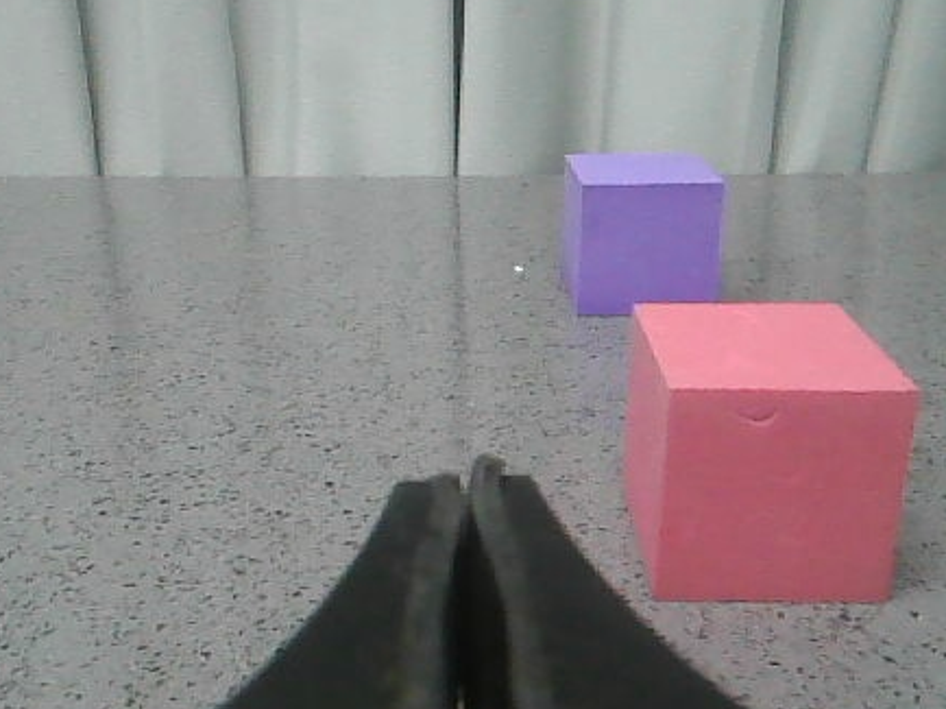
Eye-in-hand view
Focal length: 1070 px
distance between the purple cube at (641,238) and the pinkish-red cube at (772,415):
0.206 m
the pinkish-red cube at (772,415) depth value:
0.257 m
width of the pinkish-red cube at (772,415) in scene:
0.076 m
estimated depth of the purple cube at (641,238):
0.455 m
